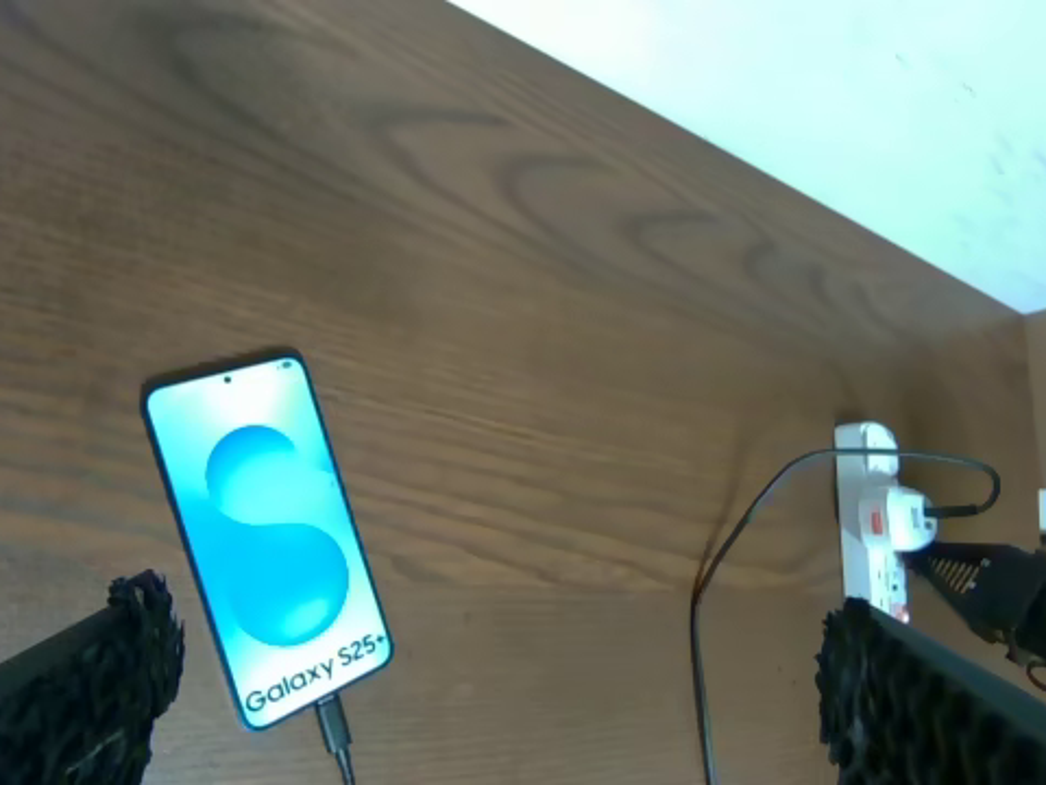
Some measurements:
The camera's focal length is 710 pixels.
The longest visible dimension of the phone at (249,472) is 16.0 cm.
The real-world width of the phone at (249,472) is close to 7.3 cm.
